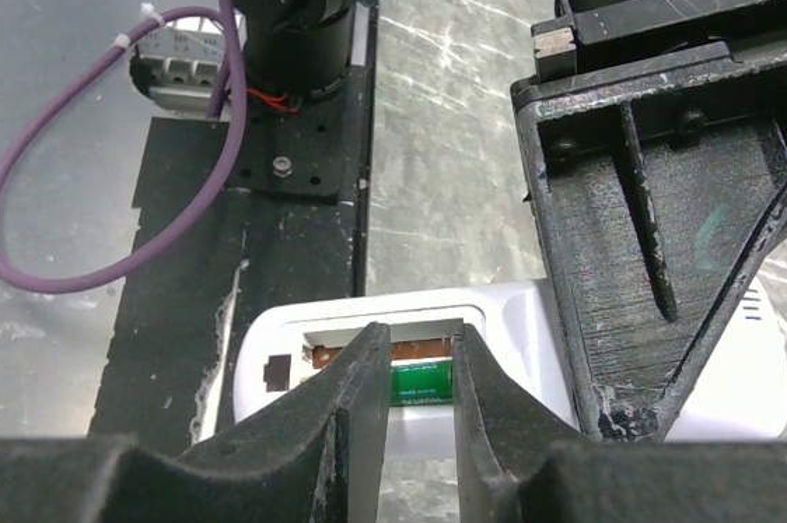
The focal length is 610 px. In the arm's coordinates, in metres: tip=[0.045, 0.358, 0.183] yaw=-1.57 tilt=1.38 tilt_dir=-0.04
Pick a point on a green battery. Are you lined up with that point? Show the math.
Green battery: at (419, 375)
Going straight down, the gripper lands at: (413, 346)
Error right in the picture ≈ 0.001 m
Error up in the picture ≈ -0.008 m
Picture right, in the arm's axes = (cos(yaw), sin(yaw)) = (cos(-1.57), sin(-1.57)) = (0.001, -1.000)
Picture up, in the arm's axes = (-sin(yaw), cos(yaw)) = (1.000, 0.001)
Move = error right × picture right + error up × picture up = 0.001 × (0.001, -1.000) + (-0.008) × (1.000, 0.001) = (-0.008, -0.001) m
Target = tip + move = (0.045, 0.358) + (-0.008, -0.001) = (0.037, 0.357) m
Length of the move = √((-0.008)² + (-0.001)²) = 0.008 m
Lined up (within 0.02 m)? 0.008 < 0.02, so yes
